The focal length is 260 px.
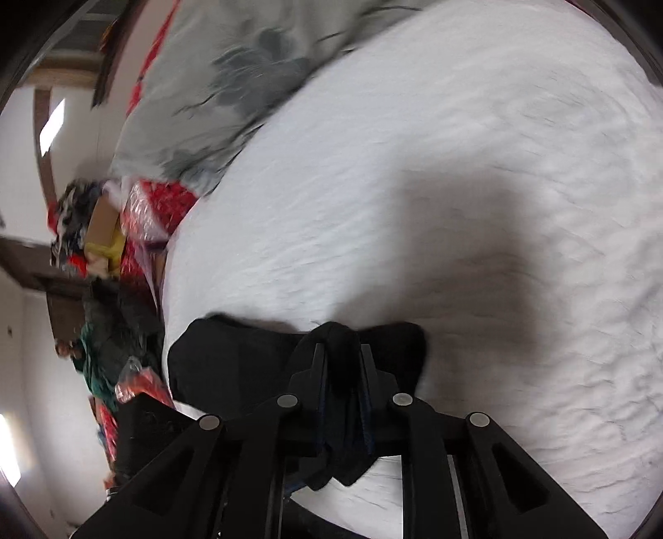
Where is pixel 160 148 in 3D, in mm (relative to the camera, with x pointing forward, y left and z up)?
(331, 324, 250)

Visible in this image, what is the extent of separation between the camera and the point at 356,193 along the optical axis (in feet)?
0.619

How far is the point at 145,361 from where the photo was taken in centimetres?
63.1

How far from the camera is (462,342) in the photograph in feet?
0.411

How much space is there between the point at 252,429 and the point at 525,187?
6.50 inches

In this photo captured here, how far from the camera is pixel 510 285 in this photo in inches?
4.33

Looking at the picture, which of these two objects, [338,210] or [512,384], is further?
[338,210]

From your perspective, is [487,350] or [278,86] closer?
[487,350]

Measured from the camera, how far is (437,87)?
5.65 inches

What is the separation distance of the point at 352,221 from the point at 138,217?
86.2cm

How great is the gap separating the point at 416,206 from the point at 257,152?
0.293 metres

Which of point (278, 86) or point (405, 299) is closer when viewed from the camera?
point (405, 299)

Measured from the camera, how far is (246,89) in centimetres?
27.6

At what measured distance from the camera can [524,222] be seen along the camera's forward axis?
10.5 cm

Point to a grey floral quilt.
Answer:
(232, 95)

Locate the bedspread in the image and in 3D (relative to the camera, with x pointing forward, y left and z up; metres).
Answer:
(456, 186), at (0.135, -0.072, 0.060)

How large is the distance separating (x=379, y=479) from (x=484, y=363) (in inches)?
4.60

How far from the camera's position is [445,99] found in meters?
0.139

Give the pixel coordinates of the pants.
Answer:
(232, 361)

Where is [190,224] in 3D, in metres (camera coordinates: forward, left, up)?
(0.572, 0.383, 0.157)
